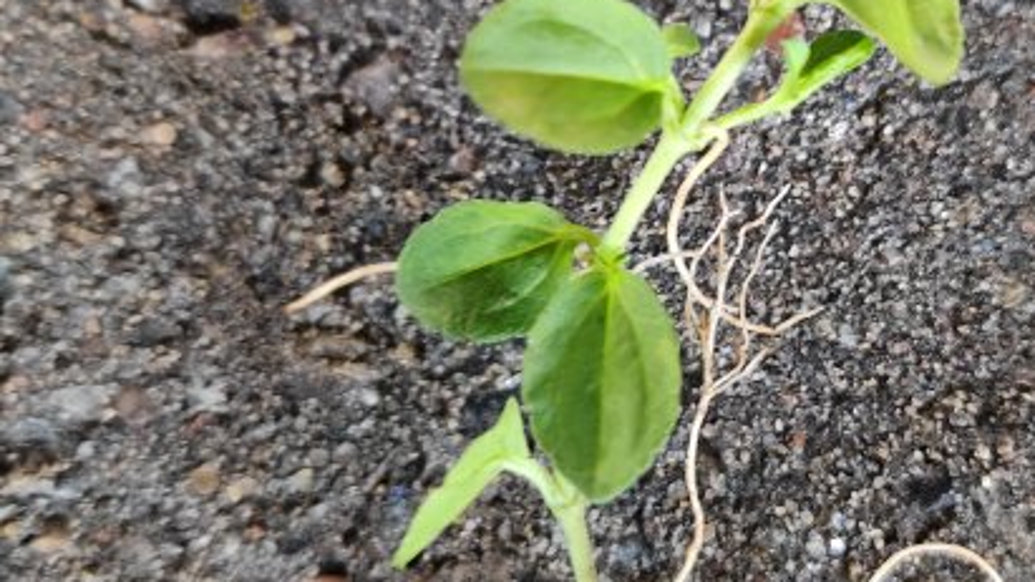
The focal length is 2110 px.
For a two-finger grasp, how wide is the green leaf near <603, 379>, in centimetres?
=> 1.5 centimetres.
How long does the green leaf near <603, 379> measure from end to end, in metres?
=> 0.023 metres.
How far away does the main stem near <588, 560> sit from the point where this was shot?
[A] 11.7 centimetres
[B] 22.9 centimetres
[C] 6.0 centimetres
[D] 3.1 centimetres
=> [B] 22.9 centimetres
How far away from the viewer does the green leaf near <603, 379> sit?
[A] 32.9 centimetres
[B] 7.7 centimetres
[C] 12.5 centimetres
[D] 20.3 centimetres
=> [D] 20.3 centimetres
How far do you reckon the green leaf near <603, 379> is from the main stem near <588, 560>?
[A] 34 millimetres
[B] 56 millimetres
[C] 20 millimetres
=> [A] 34 millimetres
